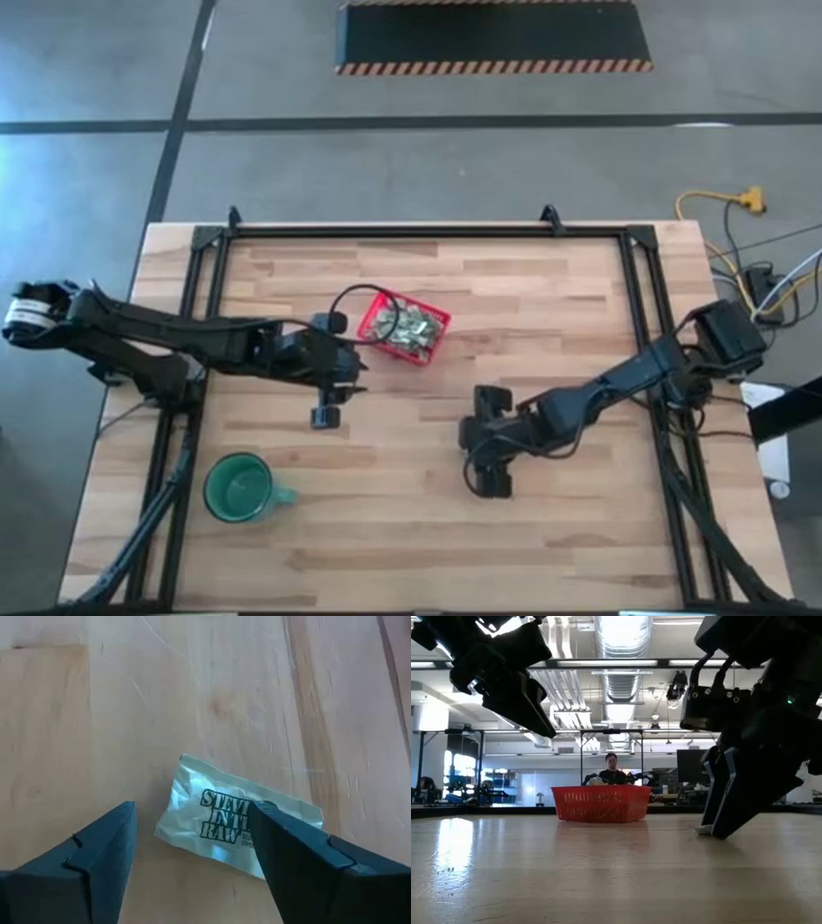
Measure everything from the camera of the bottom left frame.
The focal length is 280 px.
The distance from the fingertips to the single packet at pixel [238, 824] is 1.6 cm.
